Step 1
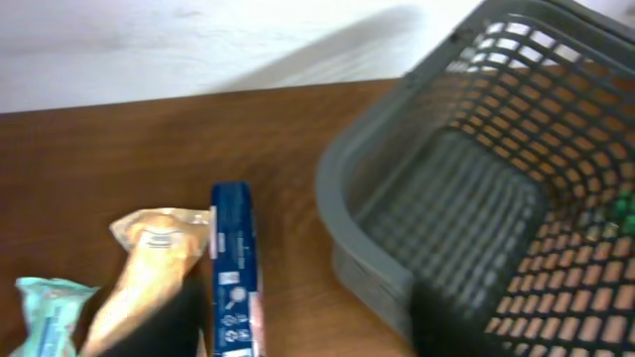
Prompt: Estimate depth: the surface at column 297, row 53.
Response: 583mm

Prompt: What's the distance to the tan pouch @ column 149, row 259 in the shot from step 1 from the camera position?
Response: 446mm

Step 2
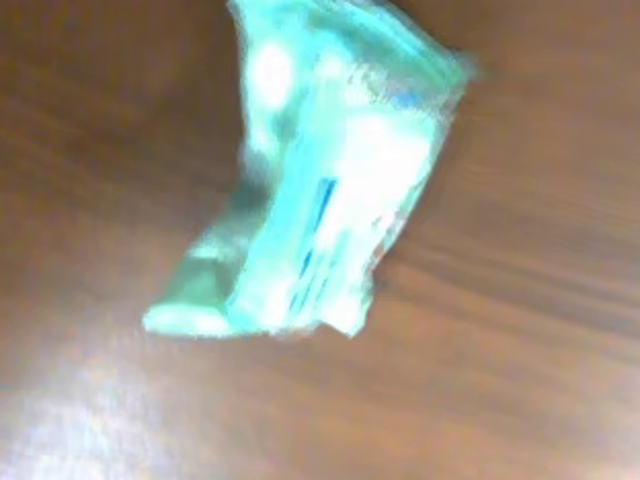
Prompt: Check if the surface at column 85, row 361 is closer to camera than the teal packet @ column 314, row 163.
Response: no

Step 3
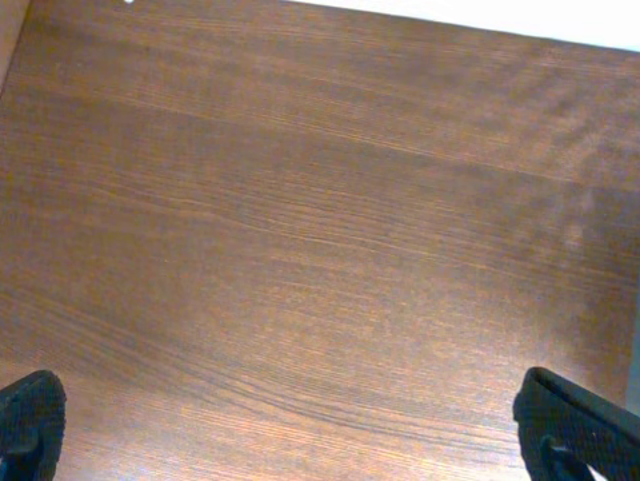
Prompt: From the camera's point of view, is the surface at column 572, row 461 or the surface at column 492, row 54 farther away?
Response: the surface at column 492, row 54

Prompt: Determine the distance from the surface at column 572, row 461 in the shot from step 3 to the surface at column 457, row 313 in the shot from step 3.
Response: 352mm

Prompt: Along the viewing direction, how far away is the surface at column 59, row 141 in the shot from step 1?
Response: 547mm

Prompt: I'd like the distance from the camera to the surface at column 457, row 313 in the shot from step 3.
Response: 410mm

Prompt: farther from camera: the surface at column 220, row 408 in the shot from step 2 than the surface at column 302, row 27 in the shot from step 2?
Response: yes

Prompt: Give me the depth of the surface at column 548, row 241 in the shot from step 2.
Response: 235mm

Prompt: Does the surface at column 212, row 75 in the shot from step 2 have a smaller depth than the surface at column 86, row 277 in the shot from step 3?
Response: yes

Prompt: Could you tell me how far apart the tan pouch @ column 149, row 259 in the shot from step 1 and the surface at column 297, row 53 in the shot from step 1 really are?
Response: 417mm

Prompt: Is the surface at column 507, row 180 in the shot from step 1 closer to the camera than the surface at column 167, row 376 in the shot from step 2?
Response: no

